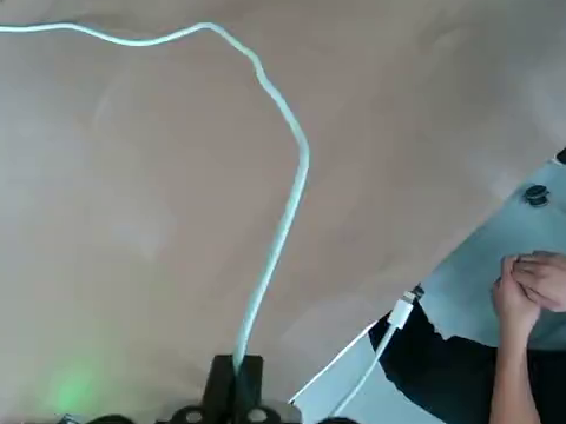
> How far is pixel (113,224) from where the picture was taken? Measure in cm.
43.3 centimetres.
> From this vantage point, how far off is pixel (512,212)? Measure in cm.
126.1 centimetres.
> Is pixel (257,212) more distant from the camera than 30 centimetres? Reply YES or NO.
YES.
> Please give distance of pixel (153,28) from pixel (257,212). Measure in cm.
18.0 centimetres.
